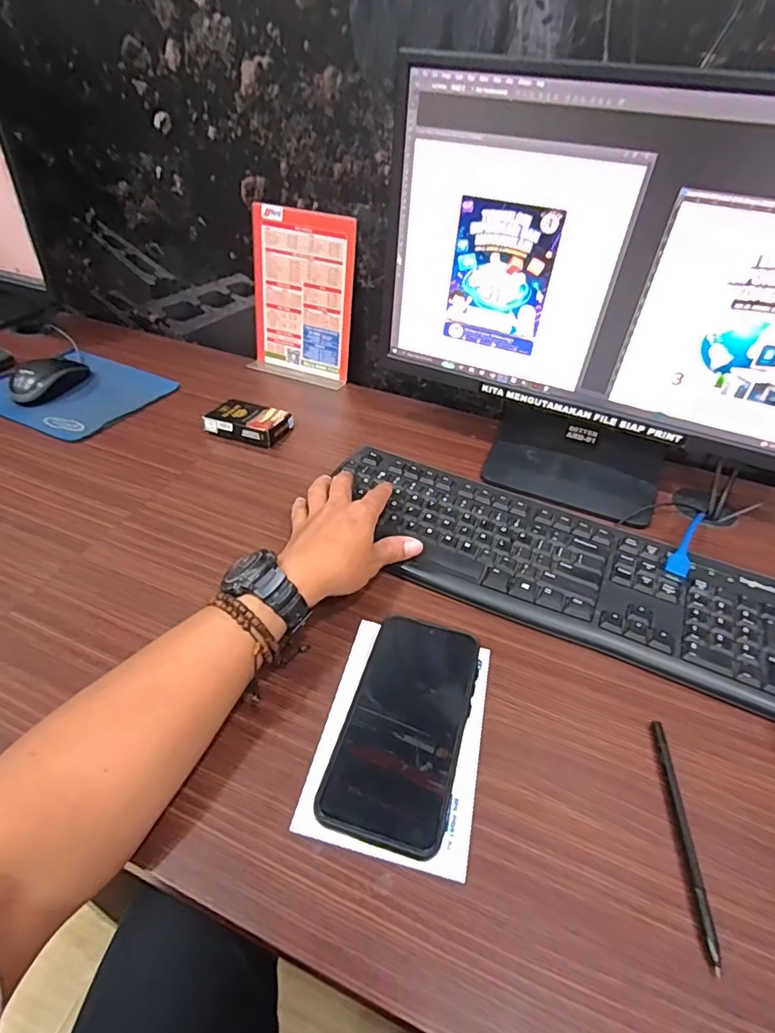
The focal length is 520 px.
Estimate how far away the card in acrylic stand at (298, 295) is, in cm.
71.7
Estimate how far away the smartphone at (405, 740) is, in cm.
36.5
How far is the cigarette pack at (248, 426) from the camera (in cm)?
64.0
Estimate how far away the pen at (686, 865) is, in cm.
32.5
